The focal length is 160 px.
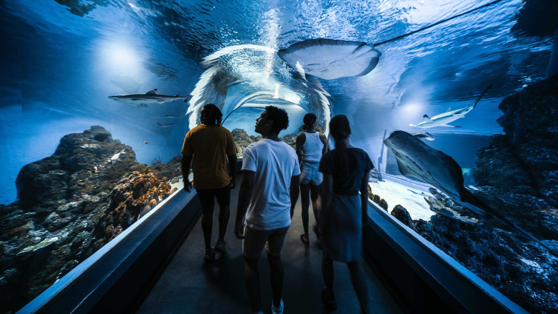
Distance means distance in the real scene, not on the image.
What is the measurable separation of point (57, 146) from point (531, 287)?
690cm

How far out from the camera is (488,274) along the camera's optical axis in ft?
6.21

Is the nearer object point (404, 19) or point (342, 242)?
point (342, 242)

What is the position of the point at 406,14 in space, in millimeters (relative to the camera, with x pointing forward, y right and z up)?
(1959, 1585, 1765)

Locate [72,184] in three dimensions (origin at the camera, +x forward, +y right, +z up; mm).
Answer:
(3260, -4257, -573)

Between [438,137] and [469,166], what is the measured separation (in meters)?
0.67

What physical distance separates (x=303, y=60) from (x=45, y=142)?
467 cm

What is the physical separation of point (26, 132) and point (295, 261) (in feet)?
13.7

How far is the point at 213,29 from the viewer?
275 cm

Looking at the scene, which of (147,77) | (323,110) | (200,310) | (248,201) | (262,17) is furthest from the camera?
(323,110)

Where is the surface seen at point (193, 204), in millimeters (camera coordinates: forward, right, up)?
(3611, -1944, -1087)

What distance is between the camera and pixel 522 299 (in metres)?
1.46

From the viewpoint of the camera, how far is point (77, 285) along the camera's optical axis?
1.52 metres

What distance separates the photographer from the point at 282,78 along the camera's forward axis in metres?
5.12

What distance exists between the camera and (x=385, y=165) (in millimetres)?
5082

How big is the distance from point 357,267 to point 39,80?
4591mm

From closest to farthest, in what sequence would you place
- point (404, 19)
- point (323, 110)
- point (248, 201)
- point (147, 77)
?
point (248, 201) < point (404, 19) < point (147, 77) < point (323, 110)

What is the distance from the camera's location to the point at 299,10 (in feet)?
7.27

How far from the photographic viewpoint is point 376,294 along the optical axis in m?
1.88

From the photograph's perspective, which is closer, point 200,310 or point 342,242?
point 342,242

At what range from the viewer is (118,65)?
2918mm

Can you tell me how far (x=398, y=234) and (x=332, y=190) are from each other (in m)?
1.65

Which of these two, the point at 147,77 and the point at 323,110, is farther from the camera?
the point at 323,110
